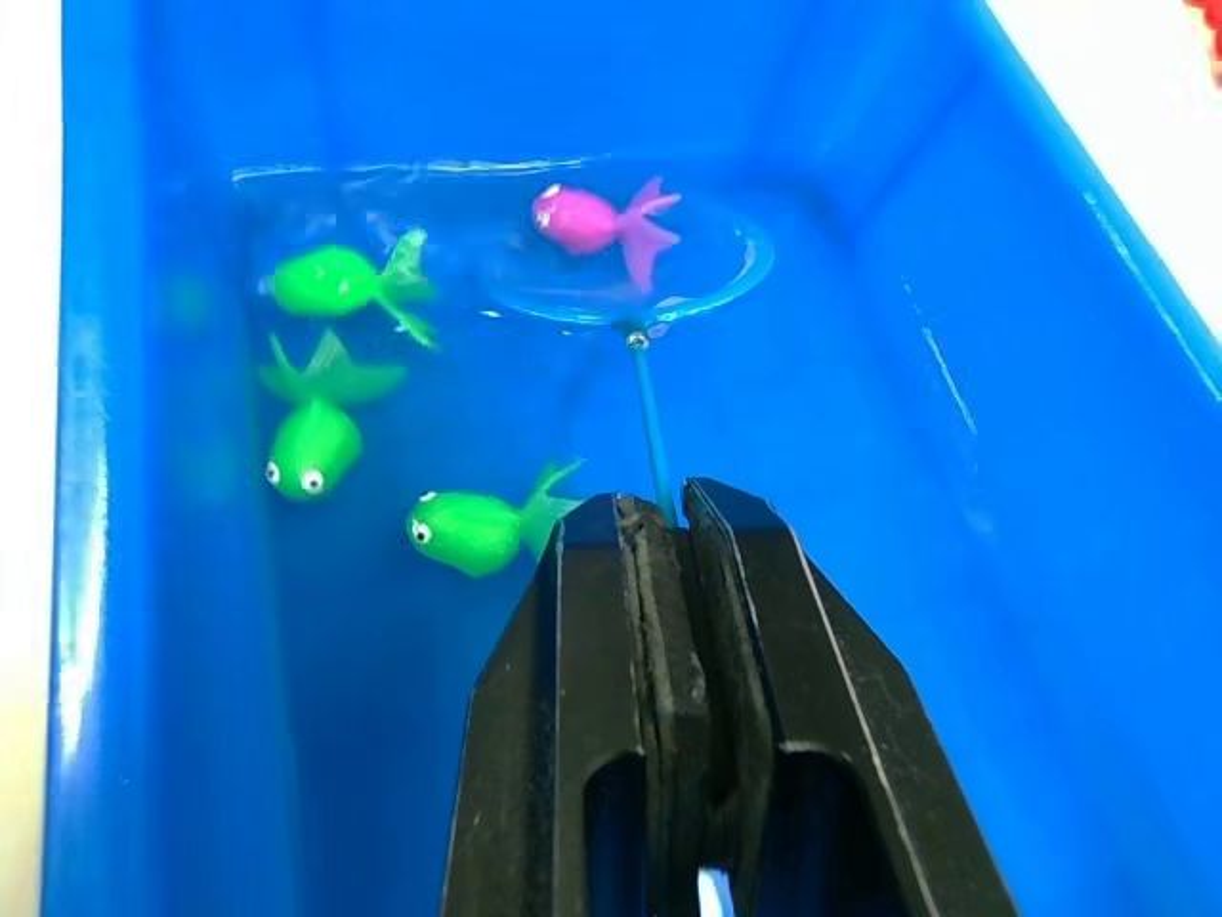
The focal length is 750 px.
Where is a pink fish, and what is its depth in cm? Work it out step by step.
Pixel: (575, 218)
Endpoints: (556, 184), (671, 245)
Size in pixels = sqrt((671 - 556)^2 + (245 - 184)^2) = 130 px
Real size ≈ 3.6 cm
Distance = focal length * real size / size in pixels = 750 * 3.6 / 130 = 20.8 cm
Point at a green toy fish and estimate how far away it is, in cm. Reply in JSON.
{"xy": [316, 447], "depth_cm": 16.0}
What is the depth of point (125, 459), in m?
0.093
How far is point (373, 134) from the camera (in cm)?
18.9
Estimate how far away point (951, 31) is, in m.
0.190
